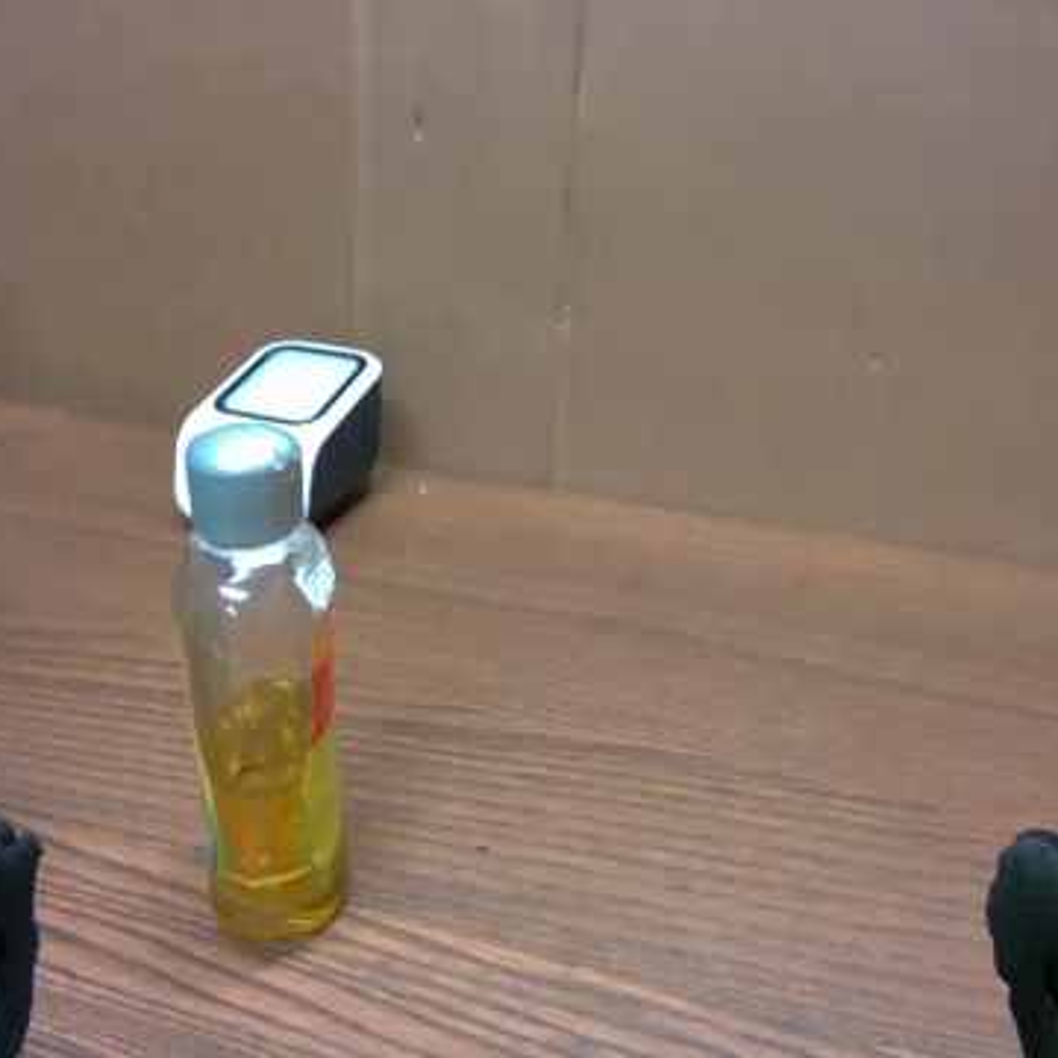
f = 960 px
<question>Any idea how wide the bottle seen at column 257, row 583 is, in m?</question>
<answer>Approx. 0.039 m</answer>
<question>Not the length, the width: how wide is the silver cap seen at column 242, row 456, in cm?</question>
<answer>Approx. 2.9 cm</answer>
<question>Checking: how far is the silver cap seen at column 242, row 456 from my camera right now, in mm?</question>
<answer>Approx. 253 mm</answer>
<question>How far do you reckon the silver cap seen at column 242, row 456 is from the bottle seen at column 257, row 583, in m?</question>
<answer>Approx. 0.035 m</answer>
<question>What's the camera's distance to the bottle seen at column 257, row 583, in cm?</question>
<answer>Approx. 26.0 cm</answer>
